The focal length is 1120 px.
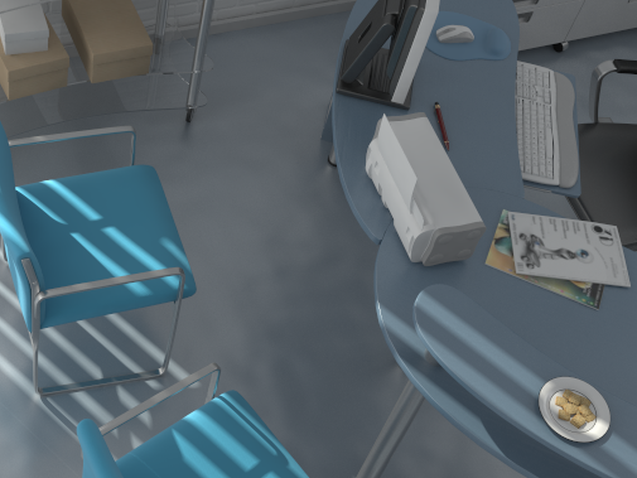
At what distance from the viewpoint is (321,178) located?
13.0ft

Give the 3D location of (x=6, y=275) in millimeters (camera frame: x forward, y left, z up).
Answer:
(3454, 980, -115)

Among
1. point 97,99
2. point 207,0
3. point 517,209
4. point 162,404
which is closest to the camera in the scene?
point 517,209

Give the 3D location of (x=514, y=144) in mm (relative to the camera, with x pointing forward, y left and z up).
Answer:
(3173, -540, 263)

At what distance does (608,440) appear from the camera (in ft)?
8.11

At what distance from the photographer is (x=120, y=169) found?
10.8ft

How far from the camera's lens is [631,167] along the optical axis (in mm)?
3681

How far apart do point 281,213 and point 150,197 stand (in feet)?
2.28

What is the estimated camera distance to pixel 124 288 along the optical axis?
304 cm

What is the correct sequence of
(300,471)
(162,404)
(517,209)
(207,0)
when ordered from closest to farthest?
(300,471) < (517,209) < (162,404) < (207,0)

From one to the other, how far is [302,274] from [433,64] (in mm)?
834

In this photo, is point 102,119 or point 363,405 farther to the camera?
point 102,119

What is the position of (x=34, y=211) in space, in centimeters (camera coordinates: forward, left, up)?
(314, 81, 8)

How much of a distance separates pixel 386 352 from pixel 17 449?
1190 mm

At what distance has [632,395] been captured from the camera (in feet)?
8.97

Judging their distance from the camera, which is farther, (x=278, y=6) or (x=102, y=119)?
(x=278, y=6)

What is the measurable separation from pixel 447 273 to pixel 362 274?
927 mm

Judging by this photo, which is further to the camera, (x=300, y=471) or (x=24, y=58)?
(x=24, y=58)

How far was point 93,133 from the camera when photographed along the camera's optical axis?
3.16 meters

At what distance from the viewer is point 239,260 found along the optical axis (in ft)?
12.1

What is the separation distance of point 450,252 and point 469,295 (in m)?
0.12

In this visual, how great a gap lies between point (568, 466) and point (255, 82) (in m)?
2.11

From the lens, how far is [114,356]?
3364mm
